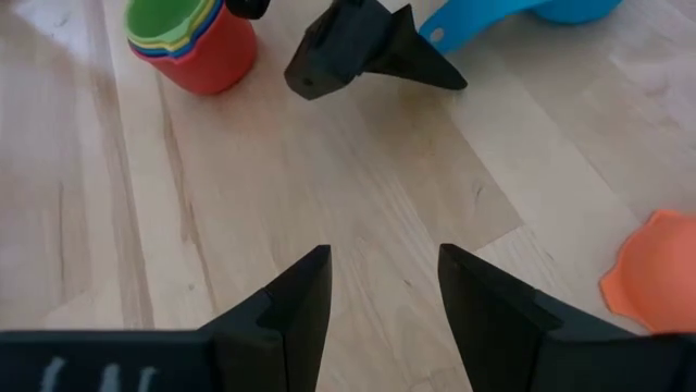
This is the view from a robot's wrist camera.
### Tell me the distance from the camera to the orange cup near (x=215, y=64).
Somewhere near 248 mm.

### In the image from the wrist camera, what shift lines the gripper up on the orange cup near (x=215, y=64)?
Move 106 mm to the left and 57 mm up.

